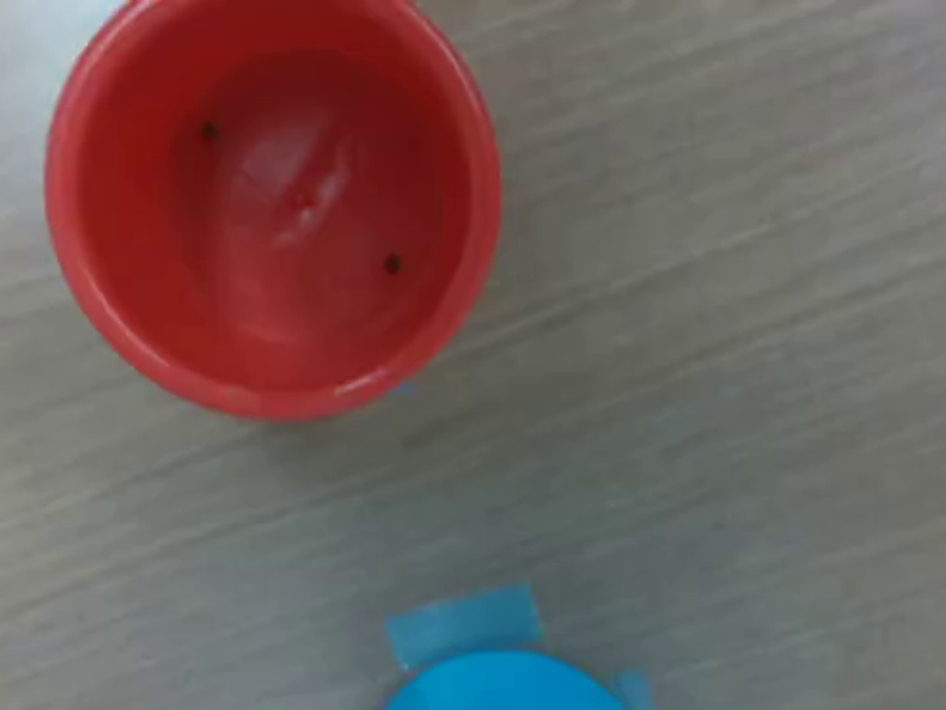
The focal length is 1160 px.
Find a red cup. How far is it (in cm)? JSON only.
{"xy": [273, 172], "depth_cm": 31.2}
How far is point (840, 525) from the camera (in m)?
0.334
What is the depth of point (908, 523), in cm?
33.3
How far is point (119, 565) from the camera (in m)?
0.343
